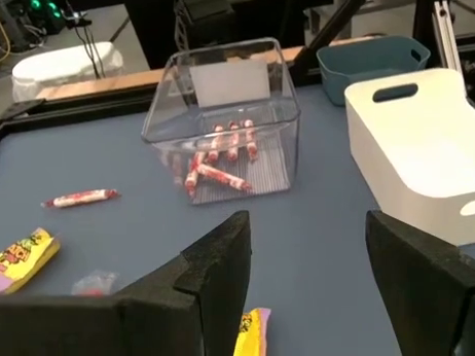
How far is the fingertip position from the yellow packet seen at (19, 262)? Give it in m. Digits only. 0.350
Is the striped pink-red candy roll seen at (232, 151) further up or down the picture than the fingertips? up
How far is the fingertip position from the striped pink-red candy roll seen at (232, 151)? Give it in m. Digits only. 0.228
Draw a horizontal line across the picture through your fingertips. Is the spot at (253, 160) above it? yes
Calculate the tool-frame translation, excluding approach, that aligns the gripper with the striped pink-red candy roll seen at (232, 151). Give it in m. left 0.055, then down 0.036
